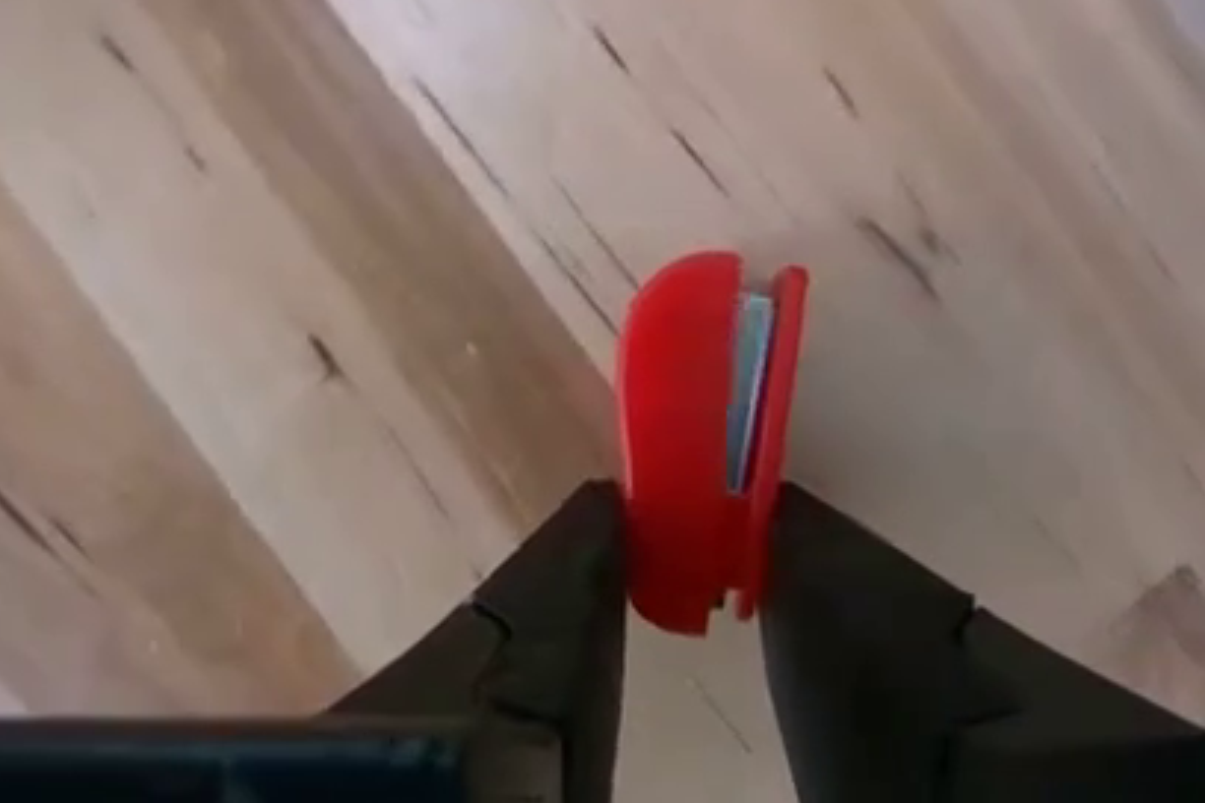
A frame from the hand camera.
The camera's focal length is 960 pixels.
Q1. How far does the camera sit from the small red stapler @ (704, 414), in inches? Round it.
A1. Maybe 4 in.

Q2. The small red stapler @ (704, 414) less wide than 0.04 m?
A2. yes

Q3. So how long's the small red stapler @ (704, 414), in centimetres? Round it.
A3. That's around 4 cm.

